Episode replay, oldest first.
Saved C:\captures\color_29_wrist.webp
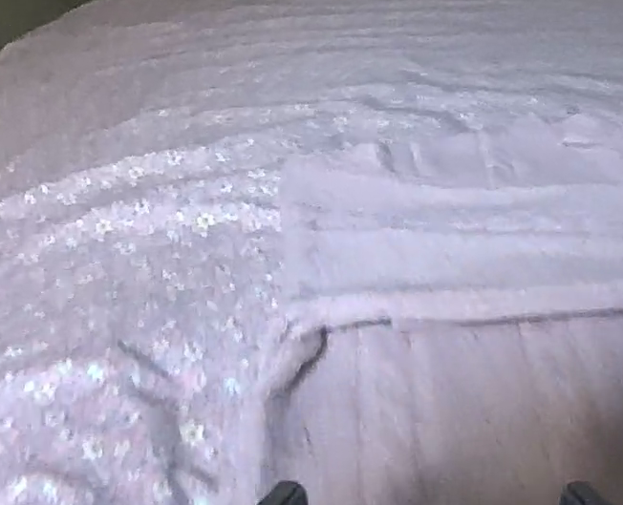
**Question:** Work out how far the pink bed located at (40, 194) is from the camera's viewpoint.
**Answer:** It's about 50.4 cm away.

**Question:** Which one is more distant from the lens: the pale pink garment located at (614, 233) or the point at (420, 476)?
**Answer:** The pale pink garment located at (614, 233), by depth.

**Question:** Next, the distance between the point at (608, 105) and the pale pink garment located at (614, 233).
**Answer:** I'd say 20.4 cm.

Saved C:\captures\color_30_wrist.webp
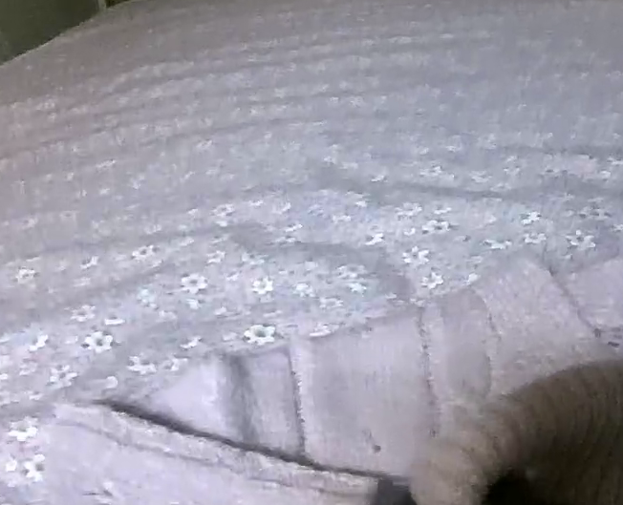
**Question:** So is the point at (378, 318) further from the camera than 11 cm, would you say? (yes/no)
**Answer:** yes

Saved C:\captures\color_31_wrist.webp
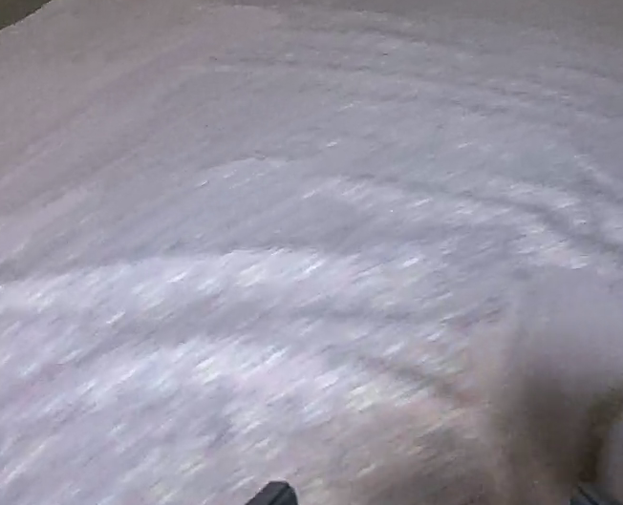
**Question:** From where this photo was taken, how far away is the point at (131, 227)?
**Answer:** Roughly 40.7 cm from the viewpoint.

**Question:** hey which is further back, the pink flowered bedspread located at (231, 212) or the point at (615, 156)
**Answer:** The more distant is the point at (615, 156).

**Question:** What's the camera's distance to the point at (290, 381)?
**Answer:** I'd say 30.8 cm.

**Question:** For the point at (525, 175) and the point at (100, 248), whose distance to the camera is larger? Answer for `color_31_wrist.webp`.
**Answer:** The more distant is the point at (525, 175).

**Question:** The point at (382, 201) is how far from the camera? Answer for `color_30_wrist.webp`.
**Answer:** Around 34.1 cm.

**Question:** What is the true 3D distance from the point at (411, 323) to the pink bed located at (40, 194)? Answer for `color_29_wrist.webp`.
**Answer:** 31.7 cm

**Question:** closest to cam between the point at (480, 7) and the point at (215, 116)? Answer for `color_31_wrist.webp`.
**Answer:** The point at (215, 116) sits closer.

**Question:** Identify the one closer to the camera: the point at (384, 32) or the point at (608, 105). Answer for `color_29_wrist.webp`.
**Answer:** Pretty sure it's the point at (608, 105).

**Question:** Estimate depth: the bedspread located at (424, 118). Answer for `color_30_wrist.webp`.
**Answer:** I'd say 43.5 cm.

